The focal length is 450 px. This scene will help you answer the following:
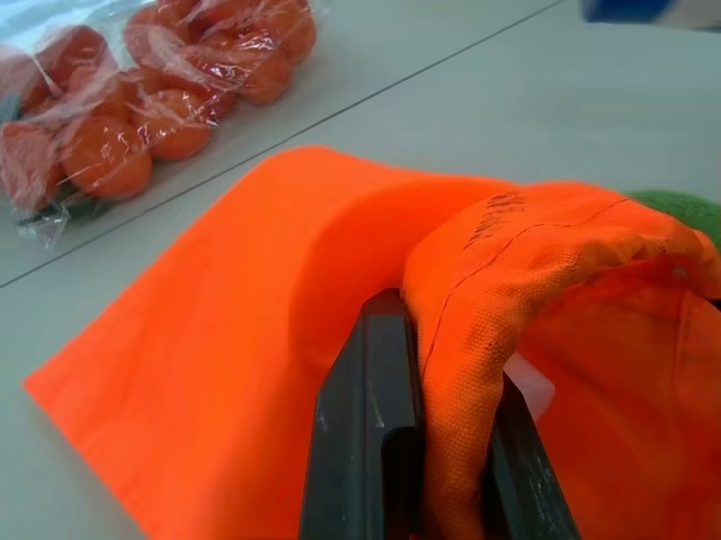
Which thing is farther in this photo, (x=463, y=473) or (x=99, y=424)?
(x=99, y=424)

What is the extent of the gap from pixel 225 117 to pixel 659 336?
25.2cm

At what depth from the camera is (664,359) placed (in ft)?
0.321

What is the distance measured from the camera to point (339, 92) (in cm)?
28.1

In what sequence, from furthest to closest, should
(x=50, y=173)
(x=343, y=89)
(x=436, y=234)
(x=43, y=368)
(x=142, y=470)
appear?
(x=343, y=89) > (x=50, y=173) > (x=43, y=368) > (x=142, y=470) > (x=436, y=234)

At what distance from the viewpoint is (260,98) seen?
271mm

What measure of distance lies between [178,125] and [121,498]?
0.608 ft

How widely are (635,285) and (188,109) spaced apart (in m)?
0.231

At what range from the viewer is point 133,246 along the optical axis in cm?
20.4

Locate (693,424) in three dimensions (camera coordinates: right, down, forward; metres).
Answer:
(0.074, 0.034, 0.097)

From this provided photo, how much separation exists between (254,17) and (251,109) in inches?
2.11

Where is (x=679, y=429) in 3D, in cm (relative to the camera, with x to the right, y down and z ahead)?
(7.1, 3.5, 9.8)

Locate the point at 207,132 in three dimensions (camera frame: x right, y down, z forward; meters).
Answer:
(-0.087, -0.080, 0.252)

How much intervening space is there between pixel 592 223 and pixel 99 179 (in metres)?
0.219

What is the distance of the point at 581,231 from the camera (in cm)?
6.8

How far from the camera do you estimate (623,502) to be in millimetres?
97

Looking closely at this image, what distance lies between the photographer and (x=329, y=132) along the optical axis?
250 millimetres

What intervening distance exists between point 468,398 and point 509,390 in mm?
11

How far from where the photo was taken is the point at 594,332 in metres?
0.099

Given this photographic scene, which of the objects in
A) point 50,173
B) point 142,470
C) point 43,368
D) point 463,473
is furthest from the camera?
point 50,173

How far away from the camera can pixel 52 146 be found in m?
0.210

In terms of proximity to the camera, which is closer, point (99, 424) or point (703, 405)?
point (703, 405)

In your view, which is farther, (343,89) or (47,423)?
(343,89)
